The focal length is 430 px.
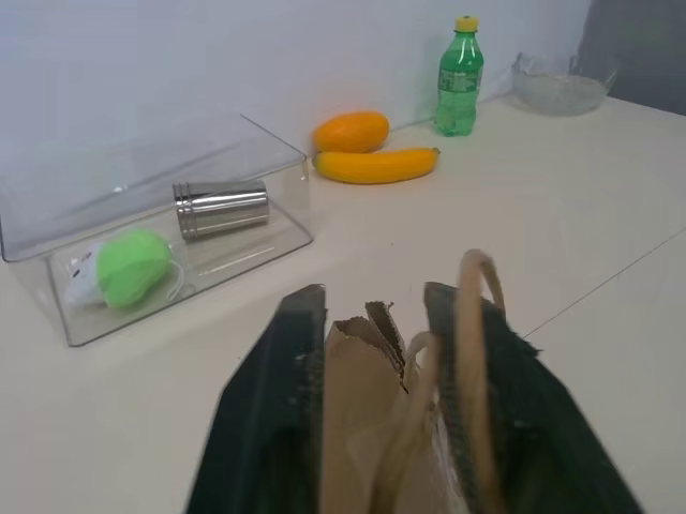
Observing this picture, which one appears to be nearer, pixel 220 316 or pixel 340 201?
pixel 220 316

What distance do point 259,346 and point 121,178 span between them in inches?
19.20

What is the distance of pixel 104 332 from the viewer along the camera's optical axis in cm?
35.9

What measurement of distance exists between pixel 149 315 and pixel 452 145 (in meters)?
0.469

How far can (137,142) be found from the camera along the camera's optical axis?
1.557 ft

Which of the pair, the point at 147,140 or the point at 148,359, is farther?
the point at 147,140

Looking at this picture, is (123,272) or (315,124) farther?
(315,124)

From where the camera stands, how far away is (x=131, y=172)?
1.597ft

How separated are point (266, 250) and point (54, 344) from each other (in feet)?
0.663

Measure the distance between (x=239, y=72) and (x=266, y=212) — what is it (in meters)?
0.177

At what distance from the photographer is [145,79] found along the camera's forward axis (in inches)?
17.57

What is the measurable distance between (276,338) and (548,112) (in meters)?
0.756

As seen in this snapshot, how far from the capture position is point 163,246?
386mm

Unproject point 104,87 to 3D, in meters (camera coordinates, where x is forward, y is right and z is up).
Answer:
(0.430, -0.245, 0.177)

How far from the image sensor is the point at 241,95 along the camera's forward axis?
511 millimetres

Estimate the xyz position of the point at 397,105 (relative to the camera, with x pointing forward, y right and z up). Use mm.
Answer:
(651, 83, 237)

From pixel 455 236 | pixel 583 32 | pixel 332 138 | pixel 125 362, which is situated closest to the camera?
pixel 125 362

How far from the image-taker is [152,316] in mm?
372

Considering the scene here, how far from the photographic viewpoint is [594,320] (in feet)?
1.134

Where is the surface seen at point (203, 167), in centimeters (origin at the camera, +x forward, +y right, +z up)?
(53.0, -17.5, 11.5)

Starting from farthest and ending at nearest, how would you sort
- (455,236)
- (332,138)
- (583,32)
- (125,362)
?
(583,32) > (332,138) > (455,236) > (125,362)

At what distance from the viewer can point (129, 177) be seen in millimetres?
488

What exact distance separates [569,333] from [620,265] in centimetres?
11.5
